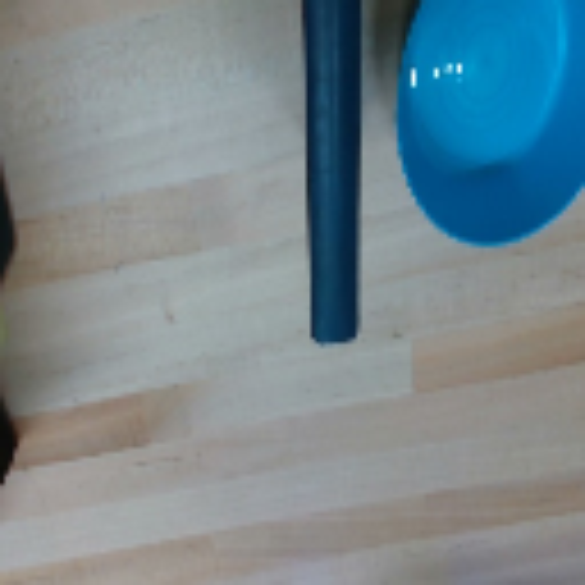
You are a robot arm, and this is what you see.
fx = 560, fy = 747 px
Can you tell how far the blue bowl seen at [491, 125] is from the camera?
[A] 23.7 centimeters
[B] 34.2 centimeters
B
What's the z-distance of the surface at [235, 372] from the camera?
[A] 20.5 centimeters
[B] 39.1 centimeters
B
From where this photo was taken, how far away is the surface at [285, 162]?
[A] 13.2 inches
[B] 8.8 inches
A
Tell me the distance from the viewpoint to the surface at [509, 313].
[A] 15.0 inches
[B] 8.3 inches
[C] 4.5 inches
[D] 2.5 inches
A
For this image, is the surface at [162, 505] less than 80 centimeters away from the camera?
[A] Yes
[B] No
A
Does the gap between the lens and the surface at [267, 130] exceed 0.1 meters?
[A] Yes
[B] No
A
